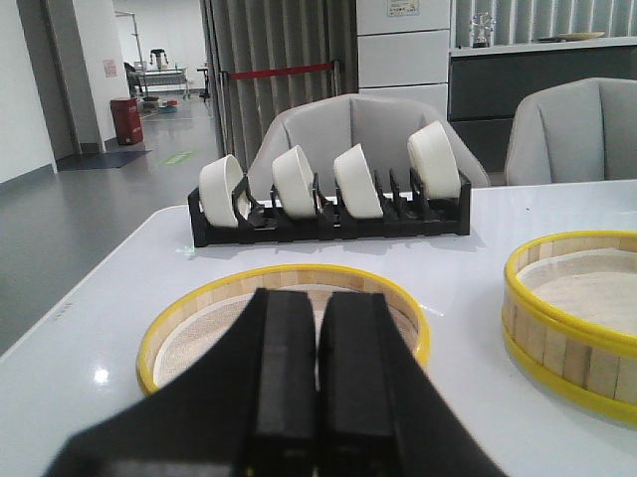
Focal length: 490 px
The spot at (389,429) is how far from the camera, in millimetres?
72 mm

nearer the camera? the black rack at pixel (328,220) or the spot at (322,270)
the spot at (322,270)

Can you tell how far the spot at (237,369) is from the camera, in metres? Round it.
0.08 m

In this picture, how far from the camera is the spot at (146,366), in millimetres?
353 mm

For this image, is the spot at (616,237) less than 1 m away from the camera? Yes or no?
yes

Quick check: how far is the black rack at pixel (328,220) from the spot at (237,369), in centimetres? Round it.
63 cm

